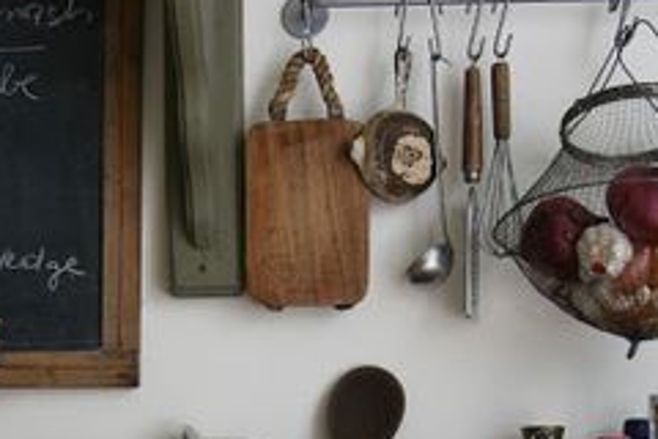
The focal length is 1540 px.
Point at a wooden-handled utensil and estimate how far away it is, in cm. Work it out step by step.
Position in the image: (472, 182)
Edges: (472, 58), (472, 316)
Apparent size = 316 − 58 = 258 px
Actual size ≈ 23.2 cm
Depth = focal length × actual size ÷ apparent size = 1540 × 23.2 ÷ 258 = 138.5 cm
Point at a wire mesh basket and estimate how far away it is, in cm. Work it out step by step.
Position in the image: (640, 209)
Edges: (629, 355), (653, 28)
Apparent size = √((653 − 629)² + (355 − 28)²) = 328 px
Actual size ≈ 27.0 cm
Depth = focal length × actual size ÷ apparent size = 1540 × 27.0 ÷ 328 = 126.8 cm
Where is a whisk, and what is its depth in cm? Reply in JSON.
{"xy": [500, 160], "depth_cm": 141.1}
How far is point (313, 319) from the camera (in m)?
1.43
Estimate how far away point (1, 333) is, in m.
1.45
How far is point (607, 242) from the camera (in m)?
1.24
